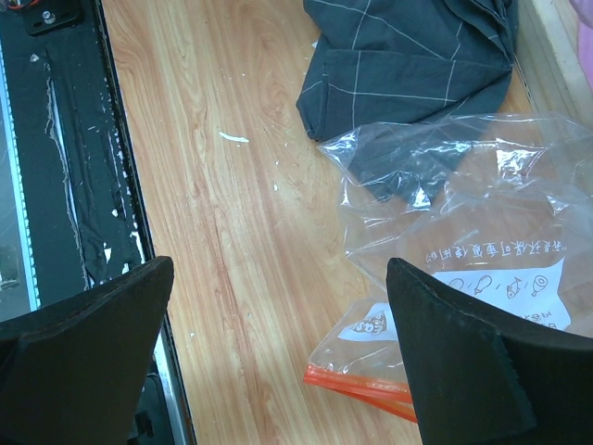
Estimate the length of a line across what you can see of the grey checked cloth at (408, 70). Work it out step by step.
Actual size ≈ 18.9 cm
Endpoints: (309, 70), (510, 70)
Apparent size = 510 − 309 = 201 px
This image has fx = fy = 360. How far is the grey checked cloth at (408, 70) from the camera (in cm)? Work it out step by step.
Distance from the camera = focal length × actual size ÷ apparent size = 360 × 18.9 ÷ 201 = 33.9 cm
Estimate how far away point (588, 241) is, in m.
0.211
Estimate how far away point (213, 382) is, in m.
0.336
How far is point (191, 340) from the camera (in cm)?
34.5
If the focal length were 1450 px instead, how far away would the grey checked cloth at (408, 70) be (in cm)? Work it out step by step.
Distance from the camera = focal length × actual size ÷ apparent size = 1450 × 18.9 ÷ 201 = 136.3 cm
